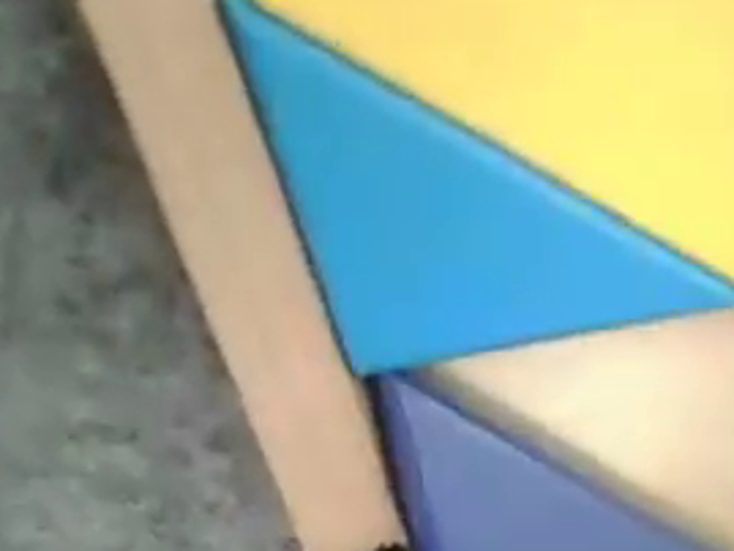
Let me know the depth of the light blue triangle at pixel (443, 219). Answer: 10.7 cm
Depth to the point at (386, 331), please. Answer: 11.3 cm
Taking 7.4 cm as the threshold, is the point at (282, 350) beyond it from the camera? Answer yes or no. Answer: yes
Tell me how far into the scene the point at (446, 339) sits, measured from the camera. Answer: 11.2 cm
Guess how far the point at (336, 407) is from the lens. Answer: 11.9 cm
The point at (323, 110) is how far from the camera? Answer: 10.4 cm
What's the camera depth reading for the point at (664, 462)? Answer: 12.3 cm
